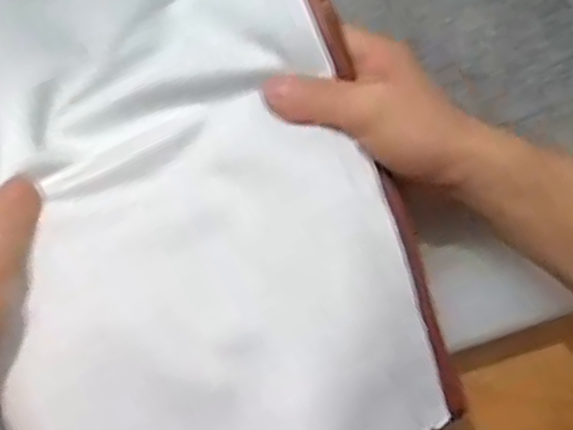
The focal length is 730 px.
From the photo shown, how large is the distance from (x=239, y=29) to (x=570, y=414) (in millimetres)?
332

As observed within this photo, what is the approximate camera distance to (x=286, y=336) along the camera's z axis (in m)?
0.396

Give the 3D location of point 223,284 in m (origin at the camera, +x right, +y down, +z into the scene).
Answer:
(-0.035, 0.038, 0.397)

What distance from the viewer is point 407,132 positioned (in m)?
0.408

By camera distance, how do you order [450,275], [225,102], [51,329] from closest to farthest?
[51,329], [225,102], [450,275]

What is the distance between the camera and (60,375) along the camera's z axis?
0.366 m

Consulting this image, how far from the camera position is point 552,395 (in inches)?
20.19

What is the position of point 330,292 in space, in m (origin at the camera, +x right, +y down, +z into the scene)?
(0.023, 0.042, 0.399)

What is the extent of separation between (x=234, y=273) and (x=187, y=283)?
0.026 meters

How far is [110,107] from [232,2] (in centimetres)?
9.2

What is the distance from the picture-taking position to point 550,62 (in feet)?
1.795

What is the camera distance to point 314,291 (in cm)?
39.9

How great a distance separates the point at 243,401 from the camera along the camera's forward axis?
1.276 feet

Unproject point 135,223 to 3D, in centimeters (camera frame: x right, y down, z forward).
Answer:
(-8.2, 0.5, 39.3)

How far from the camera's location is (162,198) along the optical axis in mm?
398

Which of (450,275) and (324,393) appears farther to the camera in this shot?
(450,275)

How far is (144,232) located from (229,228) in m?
0.046

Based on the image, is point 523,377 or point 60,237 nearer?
point 60,237

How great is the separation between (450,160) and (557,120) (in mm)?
164

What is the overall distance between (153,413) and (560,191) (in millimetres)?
239

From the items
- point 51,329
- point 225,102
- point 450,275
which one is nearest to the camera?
point 51,329

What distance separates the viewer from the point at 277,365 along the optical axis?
0.394 m

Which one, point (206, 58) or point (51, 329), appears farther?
point (206, 58)
